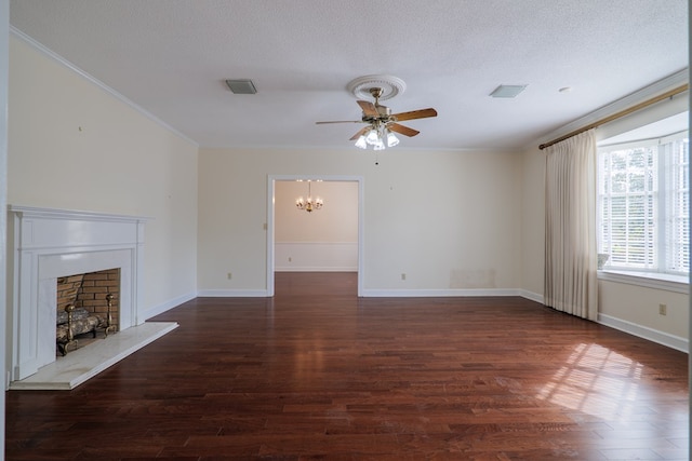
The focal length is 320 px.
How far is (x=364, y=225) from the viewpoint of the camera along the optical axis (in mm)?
5871

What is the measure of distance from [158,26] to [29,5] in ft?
2.57

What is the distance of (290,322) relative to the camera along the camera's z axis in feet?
13.8

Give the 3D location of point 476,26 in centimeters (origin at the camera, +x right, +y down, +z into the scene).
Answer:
(95, -150, 236)

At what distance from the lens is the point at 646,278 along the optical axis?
361 cm

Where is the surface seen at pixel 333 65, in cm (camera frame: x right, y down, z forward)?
(-11, -149, 290)

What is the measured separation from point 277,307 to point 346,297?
1.34m

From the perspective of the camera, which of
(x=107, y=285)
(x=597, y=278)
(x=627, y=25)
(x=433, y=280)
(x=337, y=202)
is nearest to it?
(x=627, y=25)

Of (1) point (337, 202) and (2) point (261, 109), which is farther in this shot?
(1) point (337, 202)

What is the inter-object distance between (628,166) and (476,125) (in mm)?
1993

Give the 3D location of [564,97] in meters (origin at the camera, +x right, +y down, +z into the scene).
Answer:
(2.46, -1.49, 3.62)

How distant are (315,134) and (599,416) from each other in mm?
4522

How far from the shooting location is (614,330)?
3.84m

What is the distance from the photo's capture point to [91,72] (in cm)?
310

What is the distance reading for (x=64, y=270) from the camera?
2836mm

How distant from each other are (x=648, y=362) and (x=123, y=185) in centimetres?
570

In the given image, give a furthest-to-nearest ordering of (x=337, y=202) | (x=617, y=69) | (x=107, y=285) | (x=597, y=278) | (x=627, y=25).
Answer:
1. (x=337, y=202)
2. (x=597, y=278)
3. (x=107, y=285)
4. (x=617, y=69)
5. (x=627, y=25)

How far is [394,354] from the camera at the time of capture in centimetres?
309

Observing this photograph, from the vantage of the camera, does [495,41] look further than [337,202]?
No

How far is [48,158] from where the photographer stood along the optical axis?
2.76 meters

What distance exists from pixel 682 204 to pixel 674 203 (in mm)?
106

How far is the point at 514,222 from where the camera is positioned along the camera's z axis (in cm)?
597
